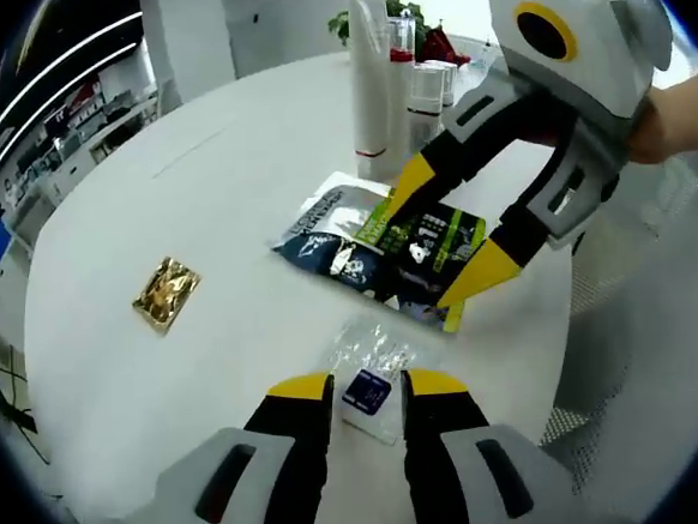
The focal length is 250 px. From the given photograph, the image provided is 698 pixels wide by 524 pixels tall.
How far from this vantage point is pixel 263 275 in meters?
0.191

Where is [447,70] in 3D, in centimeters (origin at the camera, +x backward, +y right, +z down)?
(-16.9, 8.9, -17.4)

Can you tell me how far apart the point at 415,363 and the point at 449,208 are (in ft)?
0.475

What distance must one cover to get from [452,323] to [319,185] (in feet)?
0.611

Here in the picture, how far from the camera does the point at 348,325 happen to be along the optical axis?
0.163 metres

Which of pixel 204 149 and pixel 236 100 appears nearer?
pixel 204 149

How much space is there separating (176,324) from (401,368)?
173 millimetres

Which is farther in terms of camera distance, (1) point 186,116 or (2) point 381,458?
(1) point 186,116

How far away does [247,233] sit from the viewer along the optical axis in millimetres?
221

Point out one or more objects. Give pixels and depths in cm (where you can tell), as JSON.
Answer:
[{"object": "dark sachet", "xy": [414, 251], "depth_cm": 19.2}, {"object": "table", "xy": [172, 196], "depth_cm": 27.9}, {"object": "clear packet", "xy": [371, 363]}]

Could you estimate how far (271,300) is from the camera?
0.178 meters

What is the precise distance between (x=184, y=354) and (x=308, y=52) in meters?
3.084

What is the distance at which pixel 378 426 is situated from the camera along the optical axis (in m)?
0.123

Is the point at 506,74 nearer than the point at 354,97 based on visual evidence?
Yes

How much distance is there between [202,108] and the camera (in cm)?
58.2

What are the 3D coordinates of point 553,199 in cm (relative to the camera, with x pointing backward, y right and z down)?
(-8.4, 9.2, -2.7)

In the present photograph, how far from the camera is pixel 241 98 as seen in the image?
1.836 feet

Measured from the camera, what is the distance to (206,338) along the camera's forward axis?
6.28 inches
